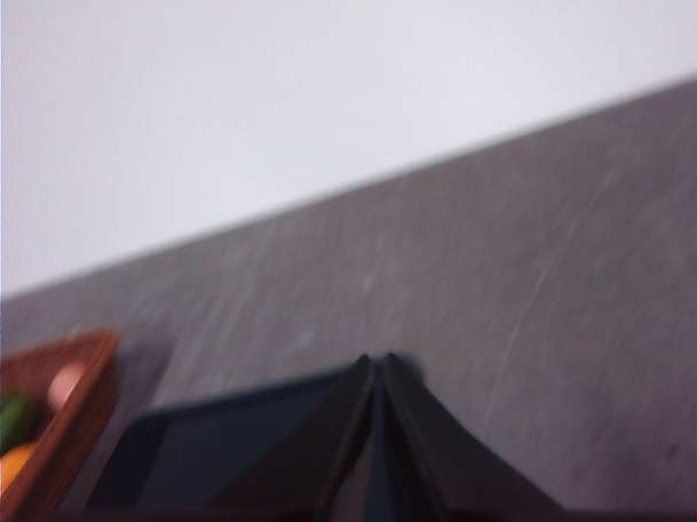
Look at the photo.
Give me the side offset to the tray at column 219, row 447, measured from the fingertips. Left by 4.7 inches.
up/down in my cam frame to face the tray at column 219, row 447 Down.
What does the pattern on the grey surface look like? Mottled, with faint pale streaks
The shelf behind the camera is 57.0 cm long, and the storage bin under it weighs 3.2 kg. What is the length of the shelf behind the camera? The shelf is 57.0 cm long.
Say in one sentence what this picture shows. It shows a blurry view past dark gripper fingers of a grey surface with a dark tray-like object and a reddish-brown container of colourful items.
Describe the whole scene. A mottled grey surface stretches across the view, with a plain white area behind it. A dark, flat tray-like object sits near the bottom, and a reddish-brown container at the left holds green, orange and pinkish items. Dark gripper fingers reach in from the bottom edge, and the picture is blurry.
